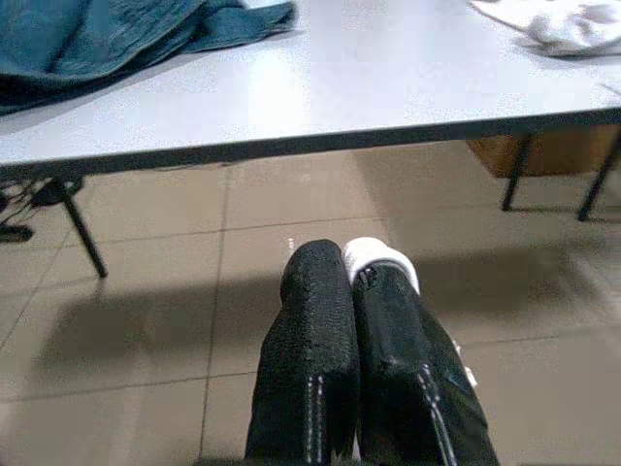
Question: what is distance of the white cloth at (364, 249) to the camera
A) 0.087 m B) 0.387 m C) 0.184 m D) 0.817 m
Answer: A

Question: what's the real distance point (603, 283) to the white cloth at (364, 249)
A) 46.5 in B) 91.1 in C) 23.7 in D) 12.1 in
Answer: A

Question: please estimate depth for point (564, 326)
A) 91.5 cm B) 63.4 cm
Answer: A

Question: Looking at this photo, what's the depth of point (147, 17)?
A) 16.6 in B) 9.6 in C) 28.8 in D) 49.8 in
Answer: A

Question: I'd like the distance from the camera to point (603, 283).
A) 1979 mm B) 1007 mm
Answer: B

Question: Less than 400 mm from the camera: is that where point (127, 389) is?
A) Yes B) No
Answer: B

